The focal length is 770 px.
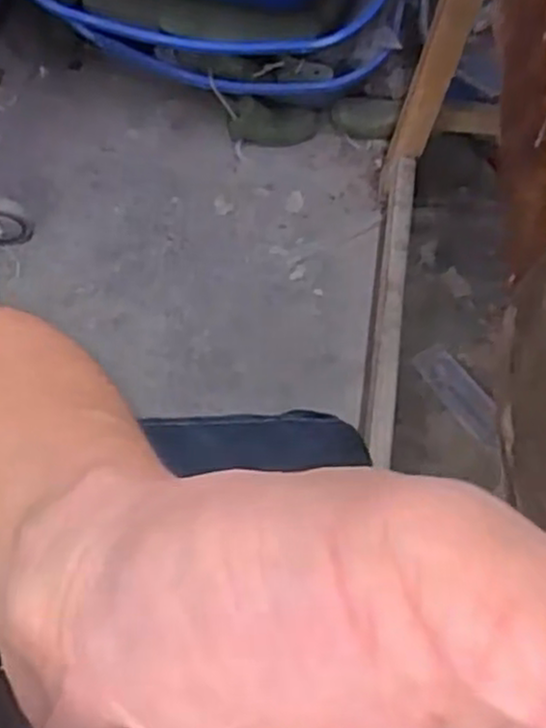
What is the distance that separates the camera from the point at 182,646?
3.78 inches

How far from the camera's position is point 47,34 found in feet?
4.46

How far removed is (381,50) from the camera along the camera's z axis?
1.20 metres

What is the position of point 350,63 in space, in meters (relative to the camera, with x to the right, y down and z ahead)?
(0.120, -0.477, 1.212)

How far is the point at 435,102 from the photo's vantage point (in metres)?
1.05

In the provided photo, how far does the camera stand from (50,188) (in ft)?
4.03

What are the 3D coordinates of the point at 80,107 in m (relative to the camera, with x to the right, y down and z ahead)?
(-0.344, -0.457, 1.350)

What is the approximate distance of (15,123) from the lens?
1317mm

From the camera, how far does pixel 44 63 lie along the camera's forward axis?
138.7 centimetres

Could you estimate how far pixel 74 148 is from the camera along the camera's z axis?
1.30 metres

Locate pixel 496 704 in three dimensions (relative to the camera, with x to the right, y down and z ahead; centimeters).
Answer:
(2.4, 3.7, 8.5)

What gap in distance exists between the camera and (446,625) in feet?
0.28

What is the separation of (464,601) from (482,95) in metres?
1.14

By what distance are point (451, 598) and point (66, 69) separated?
4.827ft
